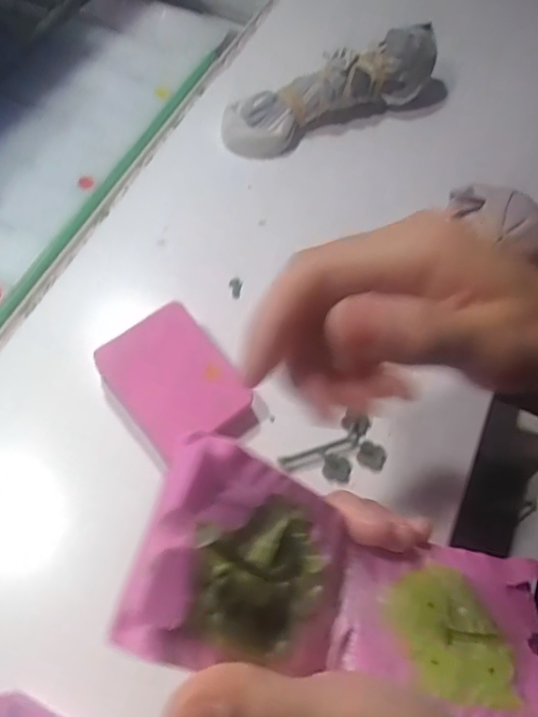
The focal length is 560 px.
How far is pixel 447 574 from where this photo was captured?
209 millimetres

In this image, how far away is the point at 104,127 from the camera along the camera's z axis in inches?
14.65

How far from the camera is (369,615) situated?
19.3 cm

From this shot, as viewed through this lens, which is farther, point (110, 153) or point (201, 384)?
point (110, 153)

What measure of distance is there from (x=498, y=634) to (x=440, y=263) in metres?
0.131

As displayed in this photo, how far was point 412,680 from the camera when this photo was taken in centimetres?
18.5

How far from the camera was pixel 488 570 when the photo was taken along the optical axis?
214 mm

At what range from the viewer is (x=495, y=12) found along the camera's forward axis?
0.588m

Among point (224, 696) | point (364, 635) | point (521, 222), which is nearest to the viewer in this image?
point (224, 696)

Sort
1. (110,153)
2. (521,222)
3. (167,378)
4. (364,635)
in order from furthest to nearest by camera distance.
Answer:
(110,153) > (521,222) > (167,378) > (364,635)

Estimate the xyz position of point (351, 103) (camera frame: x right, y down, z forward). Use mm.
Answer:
(57, -175, 389)

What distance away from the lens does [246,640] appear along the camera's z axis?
0.502 feet

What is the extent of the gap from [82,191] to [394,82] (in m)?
0.221

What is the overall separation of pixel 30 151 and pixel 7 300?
4.33 inches

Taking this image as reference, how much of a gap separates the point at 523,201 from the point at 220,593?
0.281 m

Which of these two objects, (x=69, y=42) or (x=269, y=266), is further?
(x=269, y=266)

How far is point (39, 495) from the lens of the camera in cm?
58.4

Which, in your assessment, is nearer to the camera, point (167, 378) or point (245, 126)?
point (167, 378)

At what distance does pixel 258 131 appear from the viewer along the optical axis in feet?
1.224

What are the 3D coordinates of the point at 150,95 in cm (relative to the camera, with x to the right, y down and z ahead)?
(-8.4, -18.6, 39.3)

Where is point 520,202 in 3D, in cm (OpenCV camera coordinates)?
(14.1, -8.7, 32.2)

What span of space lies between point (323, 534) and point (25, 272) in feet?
0.788

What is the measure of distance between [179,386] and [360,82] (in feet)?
0.797
